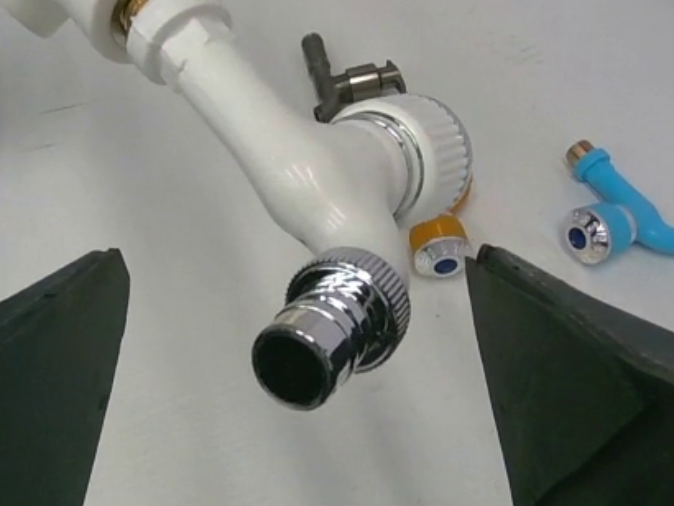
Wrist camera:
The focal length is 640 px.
<question>I need the distance between the fingertips and the fitting at (602, 230).
[A] 330 mm
[B] 610 mm</question>
<answer>A</answer>
